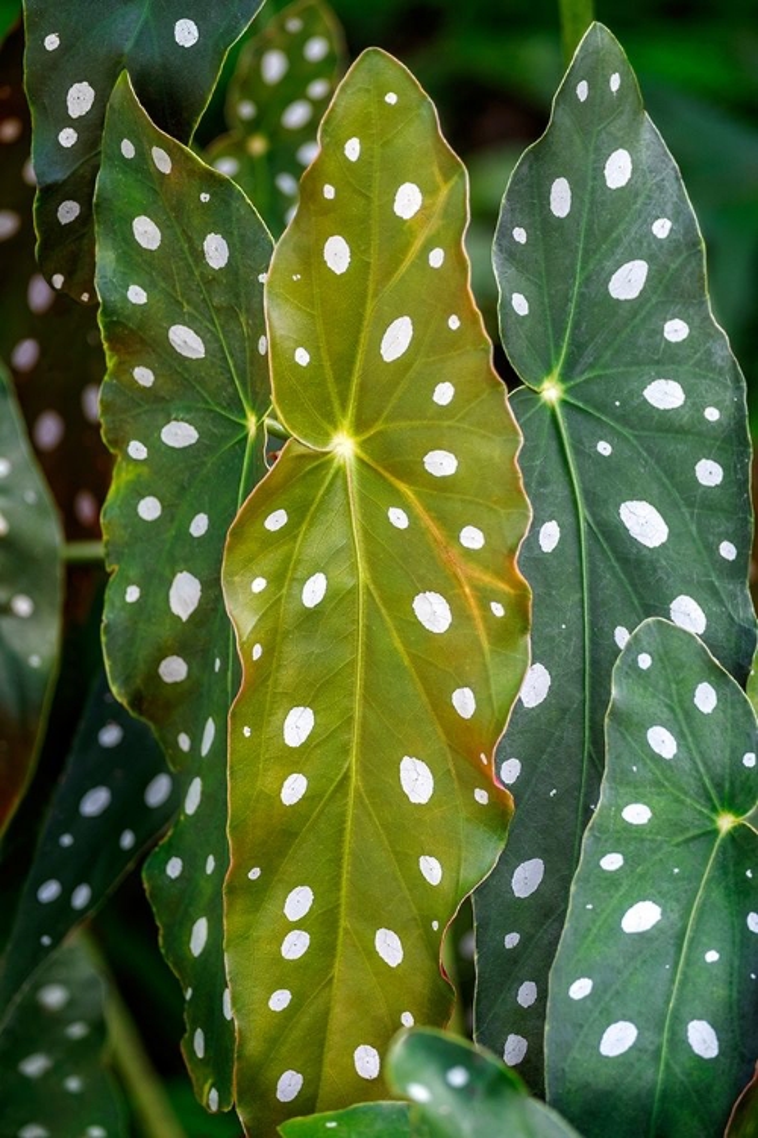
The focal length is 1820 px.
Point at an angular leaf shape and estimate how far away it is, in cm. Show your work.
Location: (179, 504)
Endpoints: (126, 87), (202, 1096)
Size in pixels = √((202 − 126)² + (1096 − 87)²) = 1012 px
True size ≈ 17.7 cm
Distance from the camera = focal length × true size ÷ size in pixels = 1820 × 17.7 ÷ 1012 = 31.8 cm
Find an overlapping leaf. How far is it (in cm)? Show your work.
Location: (605, 489)
Endpoints: (537, 1081), (620, 49)
Size in pixels = √((620 − 537)² + (1081 − 49)²) = 1035 px
True size ≈ 18.3 cm
Distance from the camera = focal length × true size ÷ size in pixels = 1820 × 18.3 ÷ 1035 = 32.2 cm
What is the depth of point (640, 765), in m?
0.304
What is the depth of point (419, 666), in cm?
29.7
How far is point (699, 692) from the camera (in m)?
0.308
